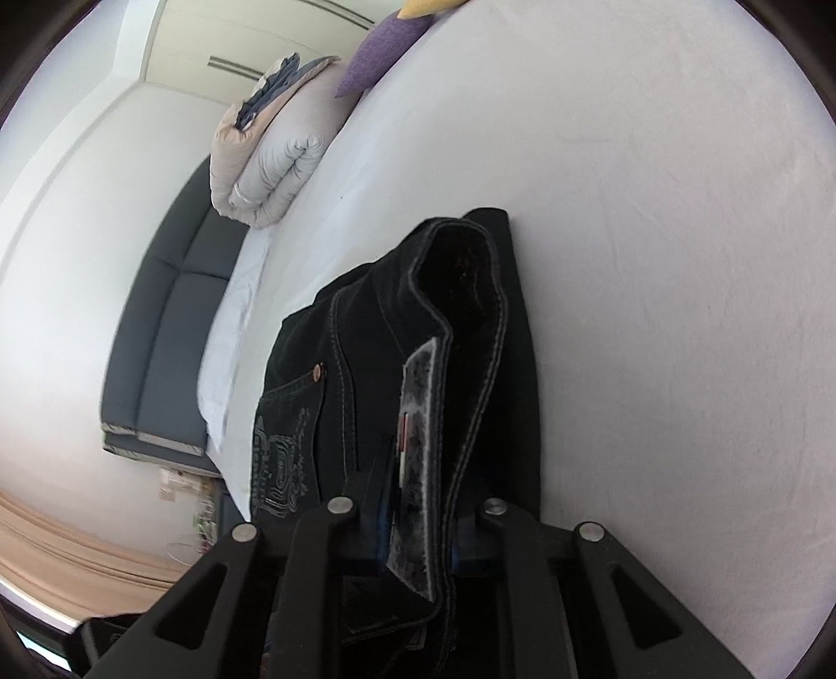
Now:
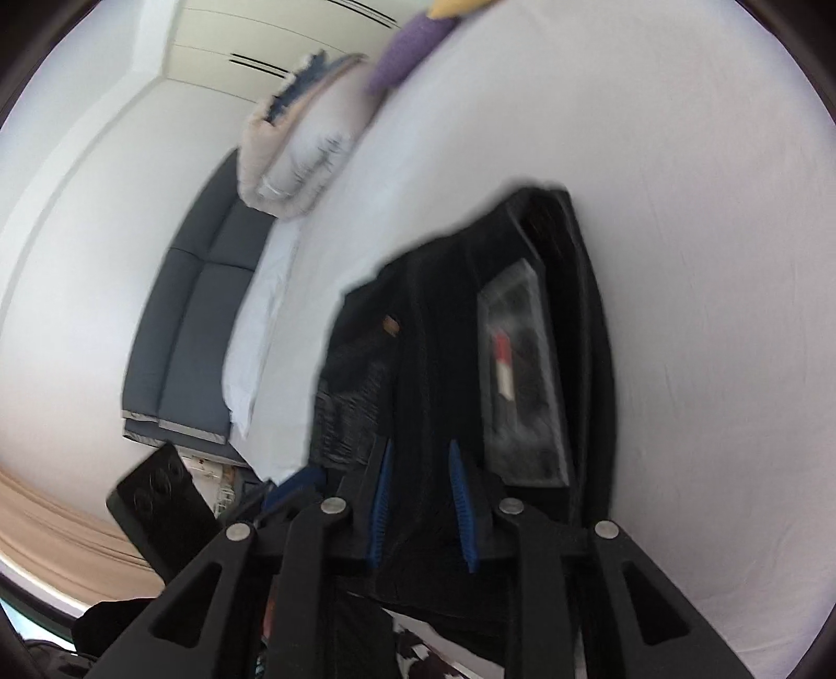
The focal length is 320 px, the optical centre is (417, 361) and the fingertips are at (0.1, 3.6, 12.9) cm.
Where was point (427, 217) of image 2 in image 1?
[377, 235]
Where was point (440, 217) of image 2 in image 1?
[387, 237]
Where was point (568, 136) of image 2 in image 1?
[521, 140]
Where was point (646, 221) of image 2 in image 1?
[598, 241]
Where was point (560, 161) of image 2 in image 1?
[510, 170]
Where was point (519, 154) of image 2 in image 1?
[473, 165]
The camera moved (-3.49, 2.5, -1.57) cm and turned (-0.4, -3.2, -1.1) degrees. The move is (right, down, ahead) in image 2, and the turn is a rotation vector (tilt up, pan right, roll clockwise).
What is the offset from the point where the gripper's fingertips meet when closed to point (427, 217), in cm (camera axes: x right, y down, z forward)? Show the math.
Match in image 1: (377, 235)
Lens distortion: too large to triangulate
Depth by eye ≈ 31.1 cm
Right of the camera ≈ 1.0 cm
Down from the camera ≈ -15.1 cm
Offset = (right, down, depth) - fingertips = (1.0, -15.1, 31.1) - (0.1, 3.6, 12.9) = (0.9, -18.7, 18.2) cm
Would closing now pinch that exact spot? no
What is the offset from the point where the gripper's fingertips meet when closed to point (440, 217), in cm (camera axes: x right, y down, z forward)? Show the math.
Match in image 1: (387, 237)
Lens distortion: too large to triangulate
Depth by eye ≈ 28.7 cm
Right of the camera ≈ 2.2 cm
Down from the camera ≈ -14.0 cm
Offset = (right, down, depth) - fingertips = (2.2, -14.0, 28.7) - (0.1, 3.6, 12.9) = (2.1, -17.6, 15.8) cm
Would closing now pinch that exact spot? no
